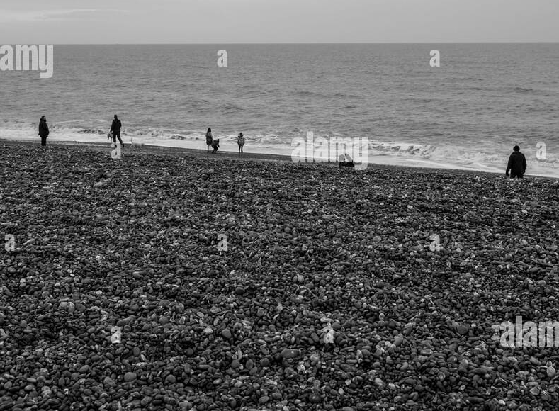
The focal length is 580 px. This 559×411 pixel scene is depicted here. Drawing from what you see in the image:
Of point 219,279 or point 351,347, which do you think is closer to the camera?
point 351,347

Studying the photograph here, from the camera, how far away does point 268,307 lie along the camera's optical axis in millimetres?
11535

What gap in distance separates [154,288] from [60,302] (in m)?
1.80

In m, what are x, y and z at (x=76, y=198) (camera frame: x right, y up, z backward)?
(-6.74, 0.27, -19.96)

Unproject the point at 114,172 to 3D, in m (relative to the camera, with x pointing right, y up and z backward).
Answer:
(-6.69, 1.36, -24.25)

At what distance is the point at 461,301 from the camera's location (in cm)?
1180

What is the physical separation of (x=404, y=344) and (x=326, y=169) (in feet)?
55.2

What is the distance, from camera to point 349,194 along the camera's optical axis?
20483 mm

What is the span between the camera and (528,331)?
1043 cm

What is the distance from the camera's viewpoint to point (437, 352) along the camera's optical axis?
982cm

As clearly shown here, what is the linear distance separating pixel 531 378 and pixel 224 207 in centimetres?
1179

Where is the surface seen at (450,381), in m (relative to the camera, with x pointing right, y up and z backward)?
(2.71, -2.79, -9.07)

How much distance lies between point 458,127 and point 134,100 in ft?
140

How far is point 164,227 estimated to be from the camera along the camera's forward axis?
16944mm

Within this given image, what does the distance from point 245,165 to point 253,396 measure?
18677 millimetres

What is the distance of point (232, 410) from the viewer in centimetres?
860

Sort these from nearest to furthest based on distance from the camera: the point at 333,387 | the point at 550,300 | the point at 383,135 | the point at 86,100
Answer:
the point at 333,387, the point at 550,300, the point at 383,135, the point at 86,100

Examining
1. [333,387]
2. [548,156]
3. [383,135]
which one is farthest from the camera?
[383,135]

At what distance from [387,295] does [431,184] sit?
1138 centimetres

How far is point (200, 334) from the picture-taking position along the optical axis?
34.7 feet

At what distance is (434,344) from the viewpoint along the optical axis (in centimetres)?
1016

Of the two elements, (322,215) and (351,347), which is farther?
(322,215)

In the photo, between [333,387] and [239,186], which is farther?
[239,186]
